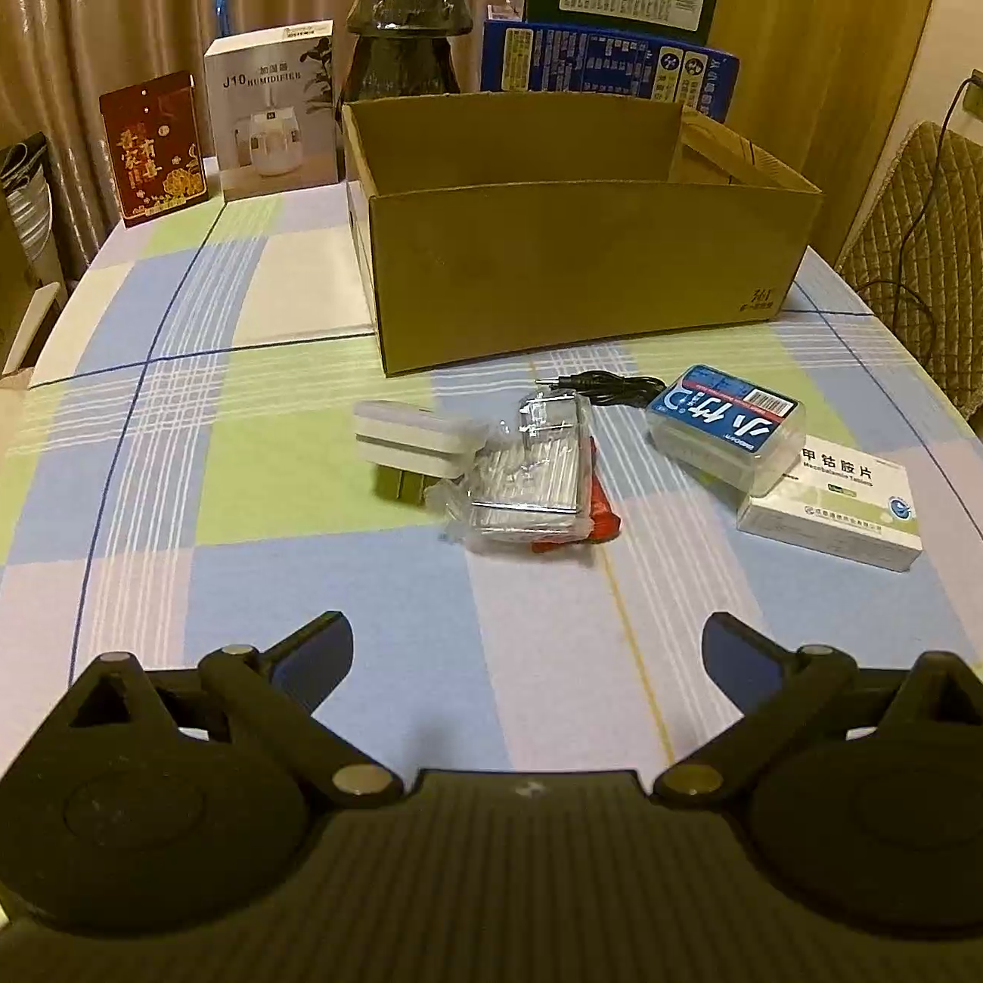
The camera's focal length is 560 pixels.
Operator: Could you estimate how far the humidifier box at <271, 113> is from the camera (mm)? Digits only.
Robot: 416
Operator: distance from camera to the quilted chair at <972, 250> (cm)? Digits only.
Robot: 62.6
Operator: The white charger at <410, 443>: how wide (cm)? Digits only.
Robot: 3.0
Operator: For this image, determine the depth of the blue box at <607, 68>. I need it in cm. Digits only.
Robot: 44.6
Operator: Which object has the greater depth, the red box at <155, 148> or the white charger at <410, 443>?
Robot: red box
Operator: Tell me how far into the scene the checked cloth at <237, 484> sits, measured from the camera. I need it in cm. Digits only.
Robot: 28.5
